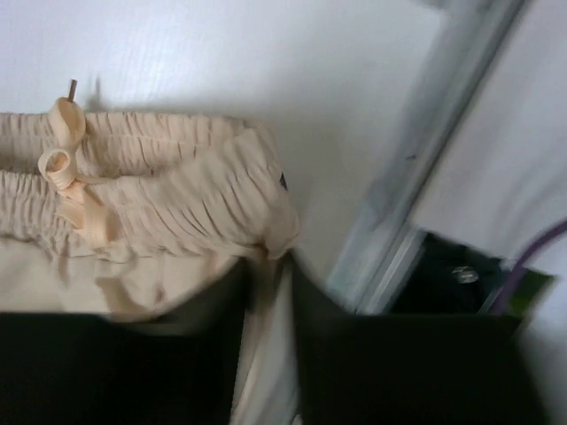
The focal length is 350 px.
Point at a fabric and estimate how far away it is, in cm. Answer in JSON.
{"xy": [168, 197], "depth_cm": 16.5}
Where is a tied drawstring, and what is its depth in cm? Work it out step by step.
Position in the image: (80, 208)
Opposite edges: (51, 110), (98, 248)
Span in pixels = sqrt((98 - 51)^2 + (248 - 110)^2) = 146 px
Actual span: about 8.0 cm
Distance = focal length * actual span / span in pixels = 350 * 8.0 / 146 = 19.2 cm
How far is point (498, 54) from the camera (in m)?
0.212
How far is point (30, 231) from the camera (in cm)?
20.3
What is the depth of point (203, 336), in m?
0.060
